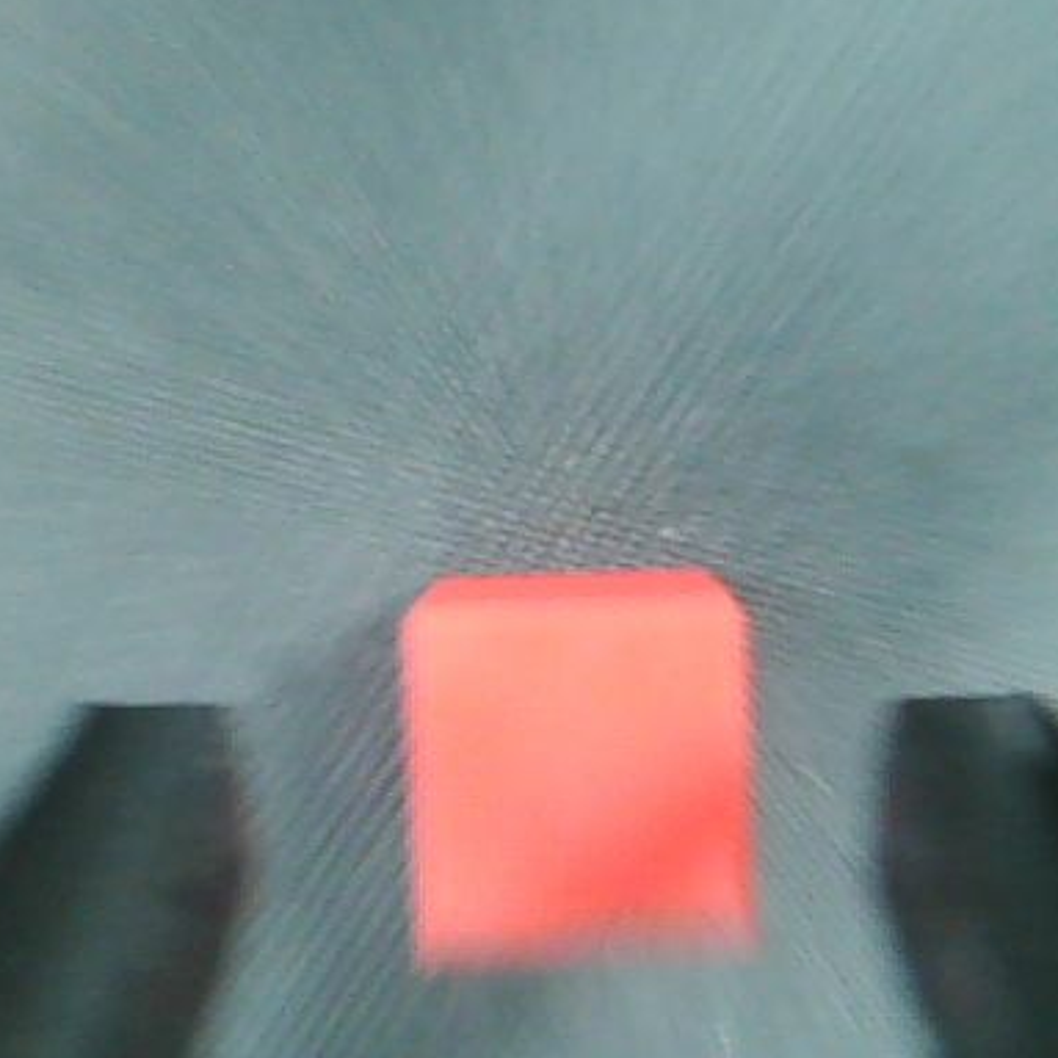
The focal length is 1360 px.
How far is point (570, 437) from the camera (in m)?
0.165
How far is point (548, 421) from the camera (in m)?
0.165
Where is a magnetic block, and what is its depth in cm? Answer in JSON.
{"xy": [575, 700], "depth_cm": 13.6}
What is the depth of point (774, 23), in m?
0.165
